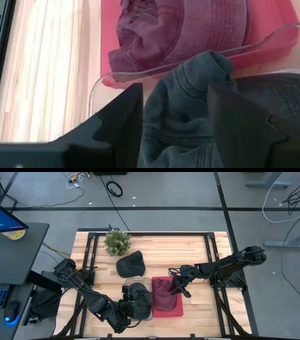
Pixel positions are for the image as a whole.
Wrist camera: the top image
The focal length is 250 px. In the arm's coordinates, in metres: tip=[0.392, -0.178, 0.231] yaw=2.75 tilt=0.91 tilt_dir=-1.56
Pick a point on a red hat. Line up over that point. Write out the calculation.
Red hat: at (198, 12)
Spot straight below the gripper: (251, 148)
Gap right in the picture ≈ -0.026 m
Gap up in the picture ≈ 0.150 m
Picture right, in the arm's axes = (cos(yaw), sin(yaw)) = (cos(2.75), sin(2.75)) = (-0.924, 0.382)
Picture up, in the arm's axes = (-sin(yaw), cos(yaw)) = (-0.382, -0.924)
Move = gap right * picture right + gap up * picture up = -0.026 * (-0.924, 0.382) + 0.150 * (-0.382, -0.924) = (-0.033, -0.149) m
Target = tip + move = (0.392, -0.178) + (-0.033, -0.149) = (0.359, -0.327) m
Length of the move = sqrt((-0.033)^2 + (-0.149)^2) = 0.153 m
Lined up before the move (within 0.02 m)? 0.153 >= 0.02, so no
